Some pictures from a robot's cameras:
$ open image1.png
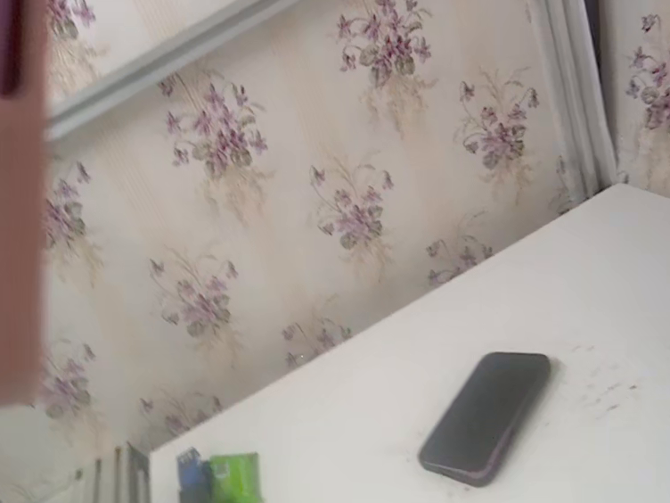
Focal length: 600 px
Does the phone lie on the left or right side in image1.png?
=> Right.
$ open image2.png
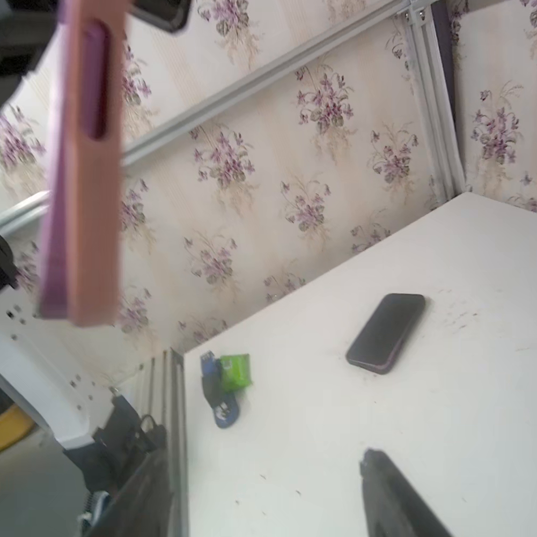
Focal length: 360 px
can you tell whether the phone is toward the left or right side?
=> Right.
